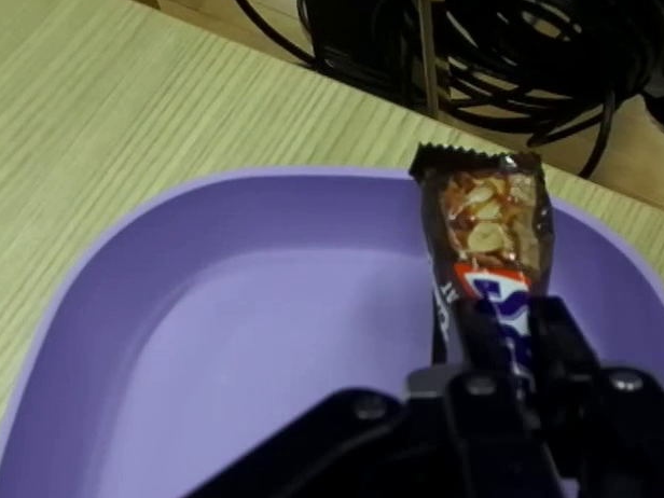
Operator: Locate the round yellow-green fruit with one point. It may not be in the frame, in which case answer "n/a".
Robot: n/a
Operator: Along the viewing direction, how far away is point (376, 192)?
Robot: 253 millimetres
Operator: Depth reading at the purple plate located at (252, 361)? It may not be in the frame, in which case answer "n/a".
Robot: 245 millimetres
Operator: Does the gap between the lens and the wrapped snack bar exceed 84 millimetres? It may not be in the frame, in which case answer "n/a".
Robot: yes
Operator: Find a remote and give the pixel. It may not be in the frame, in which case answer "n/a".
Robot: n/a
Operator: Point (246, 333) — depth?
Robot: 250 millimetres
